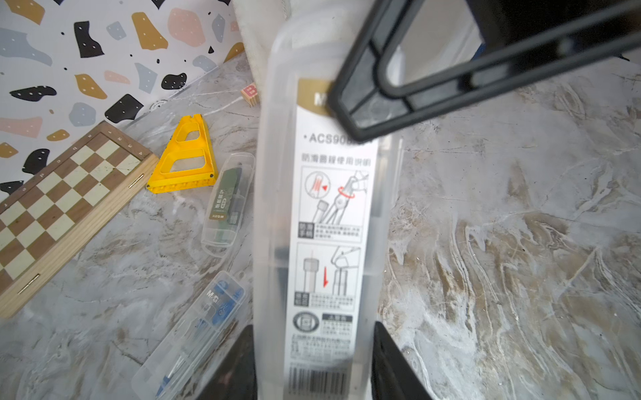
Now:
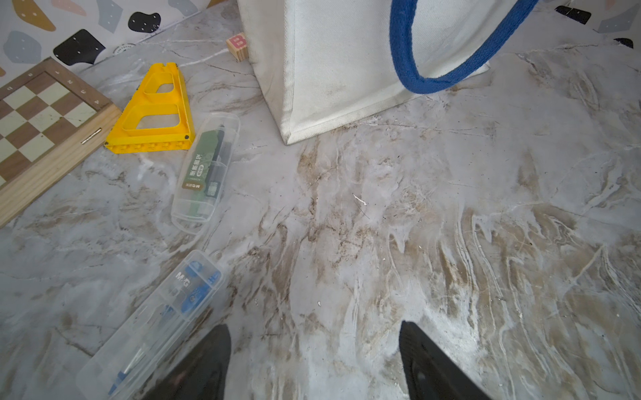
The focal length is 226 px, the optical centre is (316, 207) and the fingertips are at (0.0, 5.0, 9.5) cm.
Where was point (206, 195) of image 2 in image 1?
[229, 224]
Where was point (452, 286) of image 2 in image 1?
[449, 293]
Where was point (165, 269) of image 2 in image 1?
[197, 288]
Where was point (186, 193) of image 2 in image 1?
[212, 223]
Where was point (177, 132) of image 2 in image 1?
[203, 171]
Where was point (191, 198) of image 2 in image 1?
[216, 227]
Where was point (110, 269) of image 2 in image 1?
[153, 291]
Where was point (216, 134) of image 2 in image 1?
[235, 171]
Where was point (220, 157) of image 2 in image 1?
[239, 190]
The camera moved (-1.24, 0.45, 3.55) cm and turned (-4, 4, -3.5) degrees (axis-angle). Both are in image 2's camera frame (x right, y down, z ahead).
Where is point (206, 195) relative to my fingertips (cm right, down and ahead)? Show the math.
Same point in image 1: (229, 224)
Lens distortion: small
Without the rotation = (229, 224) rotated by (4, -4, 3.5) degrees = (210, 202)
Shift in y = 202 - 195 = 7 px, too small to triangulate
Depth by eye ≈ 23.1 cm
Right of the camera = (x - centre x) × depth / focal length = (206 - 316) × 23.1 / 226 = -11.2 cm
Down from the camera = (y - centre y) × depth / focal length = (195 - 207) × 23.1 / 226 = -1.2 cm
From the fingertips = (right, down, depth) - fingertips = (-11.2, -1.2, 23.1) - (0.0, 5.0, 9.5) = (-11.2, -6.2, 13.6) cm
Between the fingers? no
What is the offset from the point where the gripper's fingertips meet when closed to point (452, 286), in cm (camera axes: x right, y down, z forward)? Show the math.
Same point in image 1: (449, 293)
Lens distortion: small
Without the rotation = (449, 293) rotated by (4, -4, 3.5) degrees = (421, 280)
Shift in x = 421 - 452 = -31 px
Pixels from centre = 421 - 316 = 105 px
Depth = (focal length × move right - pixels from centre × move ahead) / shift = (226 × (-1.24) - 105 × 3.55) / (-31) = (-280.24 - 372.75) / (-31) = -652.99 / (-31) = 21.1 cm
Right of the camera ≈ 12.7 cm
Down from the camera ≈ 6.9 cm
From the fingertips = (right, down, depth) - fingertips = (12.7, 6.9, 21.1) - (0.0, 5.0, 9.5) = (12.7, 1.9, 11.6) cm
Between the fingers? no
